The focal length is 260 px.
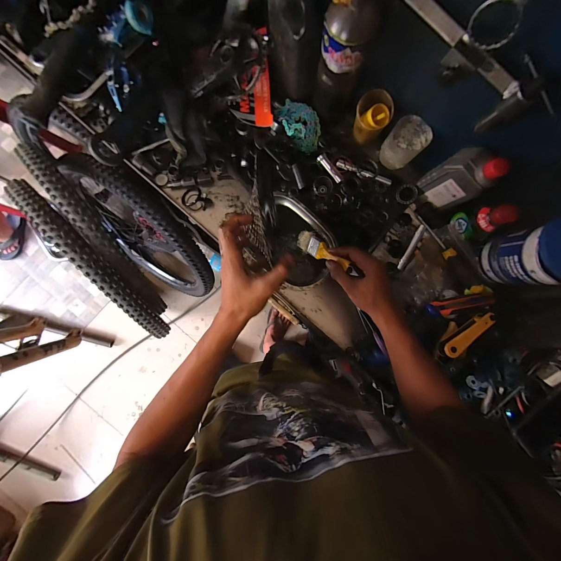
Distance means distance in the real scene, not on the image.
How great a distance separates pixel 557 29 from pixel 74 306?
1.81 m

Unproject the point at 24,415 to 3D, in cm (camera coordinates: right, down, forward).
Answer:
(-130.8, 69.1, 133.5)

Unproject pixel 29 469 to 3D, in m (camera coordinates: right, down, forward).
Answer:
(-1.247, 0.942, 1.299)

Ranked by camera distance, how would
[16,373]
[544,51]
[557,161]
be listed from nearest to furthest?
[544,51] < [557,161] < [16,373]

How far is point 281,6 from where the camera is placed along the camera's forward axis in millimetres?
430

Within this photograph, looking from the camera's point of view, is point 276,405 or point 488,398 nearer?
point 276,405

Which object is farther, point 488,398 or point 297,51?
point 488,398

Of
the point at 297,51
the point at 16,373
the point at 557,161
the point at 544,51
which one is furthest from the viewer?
the point at 16,373

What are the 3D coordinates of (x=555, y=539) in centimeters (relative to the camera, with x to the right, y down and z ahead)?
(18.0, 17.0, 17.1)

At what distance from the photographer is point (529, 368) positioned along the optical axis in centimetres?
53.6

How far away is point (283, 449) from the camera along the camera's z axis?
0.27m

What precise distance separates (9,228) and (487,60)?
6.165ft

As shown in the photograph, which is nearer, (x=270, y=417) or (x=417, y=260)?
(x=270, y=417)

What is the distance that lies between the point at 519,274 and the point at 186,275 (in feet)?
4.08

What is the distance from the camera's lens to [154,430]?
1.076 ft

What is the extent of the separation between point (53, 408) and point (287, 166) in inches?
65.92

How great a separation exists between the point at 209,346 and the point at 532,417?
0.65 meters

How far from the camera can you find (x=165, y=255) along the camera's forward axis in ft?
4.25

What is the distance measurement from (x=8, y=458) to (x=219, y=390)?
5.225 feet

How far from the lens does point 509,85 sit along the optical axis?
343 mm

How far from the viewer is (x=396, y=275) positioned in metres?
0.58

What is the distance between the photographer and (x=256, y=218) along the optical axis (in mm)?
578

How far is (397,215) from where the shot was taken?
584 mm
